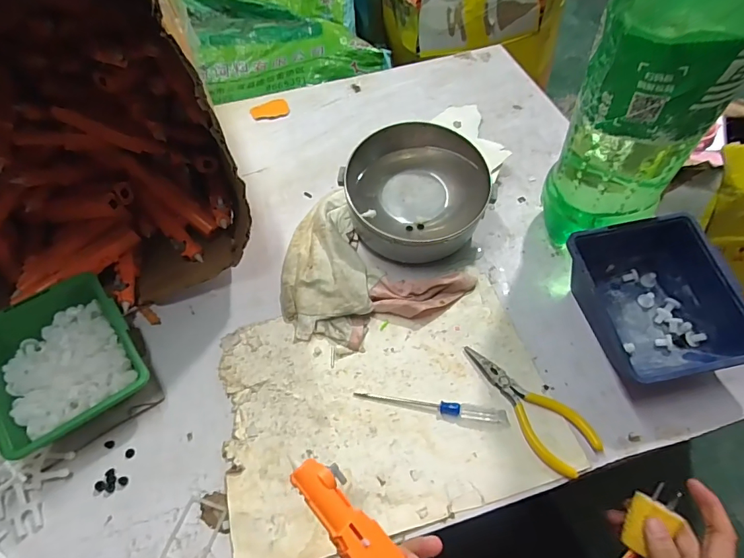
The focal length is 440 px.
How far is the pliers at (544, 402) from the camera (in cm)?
37.5
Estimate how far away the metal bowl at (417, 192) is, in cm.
47.0
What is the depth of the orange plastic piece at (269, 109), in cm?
62.4
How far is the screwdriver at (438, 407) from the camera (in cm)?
37.5
